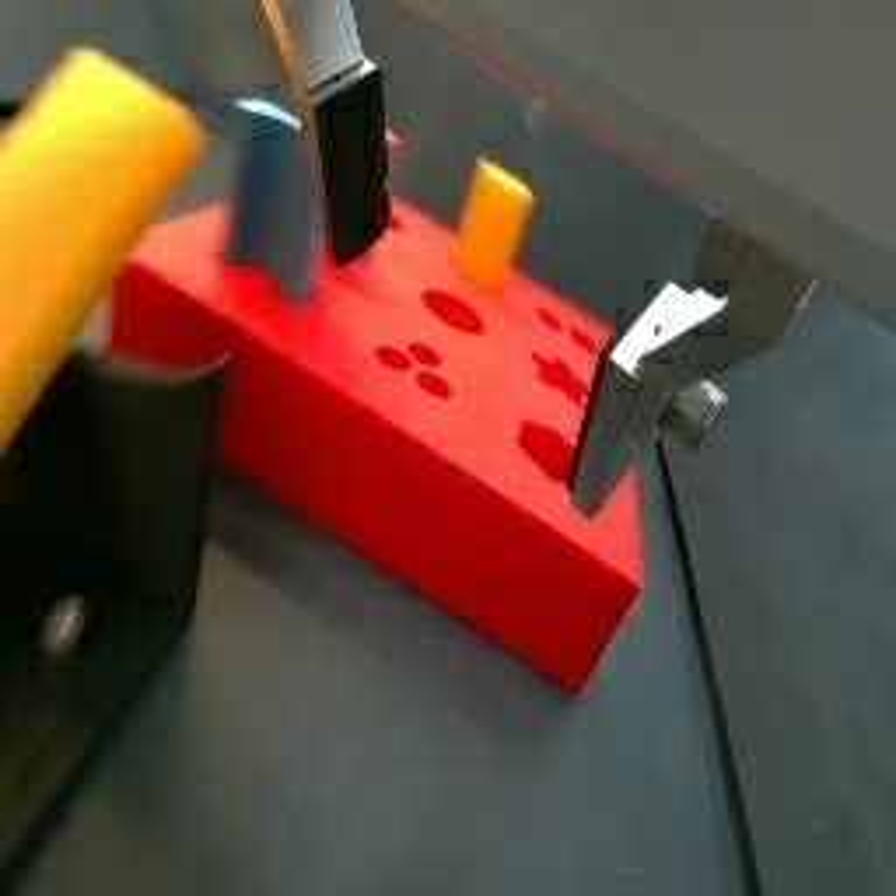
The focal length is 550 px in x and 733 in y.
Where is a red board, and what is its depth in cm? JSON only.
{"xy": [428, 418], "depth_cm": 21.8}
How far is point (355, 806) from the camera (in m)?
0.162
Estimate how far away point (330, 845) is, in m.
0.153
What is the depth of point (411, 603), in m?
0.223
